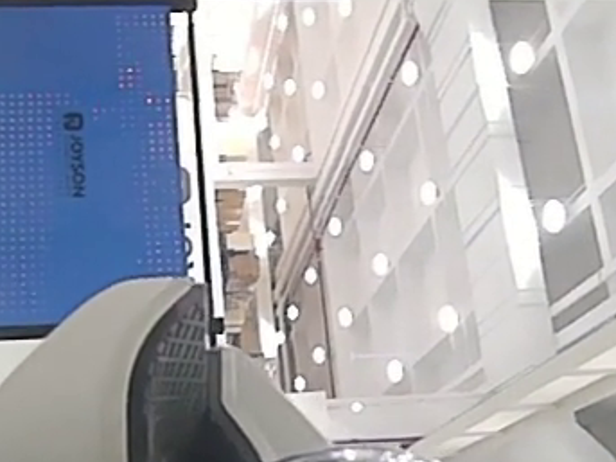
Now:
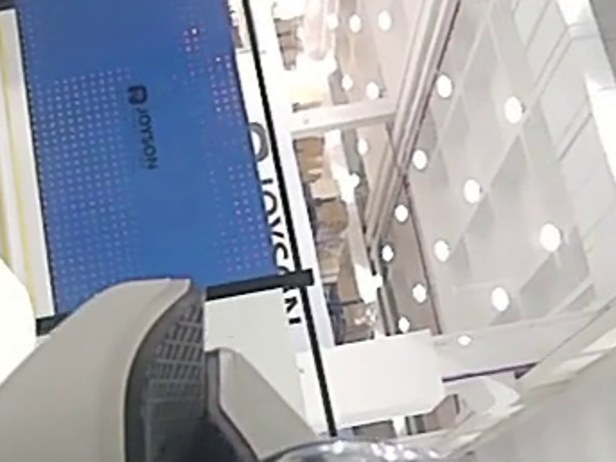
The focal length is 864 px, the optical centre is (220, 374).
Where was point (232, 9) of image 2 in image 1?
[175, 55]
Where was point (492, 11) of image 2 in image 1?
[420, 98]
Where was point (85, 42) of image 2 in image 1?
[28, 61]
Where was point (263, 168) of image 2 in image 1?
[187, 212]
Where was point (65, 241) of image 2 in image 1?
out of view
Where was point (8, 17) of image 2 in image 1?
out of view
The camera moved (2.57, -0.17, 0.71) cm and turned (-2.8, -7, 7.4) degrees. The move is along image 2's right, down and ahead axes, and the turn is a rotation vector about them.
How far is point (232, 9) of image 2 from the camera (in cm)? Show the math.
Same point in image 1: (175, 55)
Lens distortion: small
Without the rotation = (175, 55) rotated by (2.8, 7, -7.4) degrees = (236, 9)
Shift in x = 236 - 232 = 4 px, too small to triangulate
Estimated depth ≈ 363.6 cm
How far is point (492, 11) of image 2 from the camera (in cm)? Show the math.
Same point in image 1: (420, 98)
Lens distortion: small
Without the rotation = (420, 98) rotated by (2.8, 7, -7.4) degrees = (497, 8)
Shift in x = 497 - 492 = 5 px, too small to triangulate
Estimated depth ≈ 774.7 cm
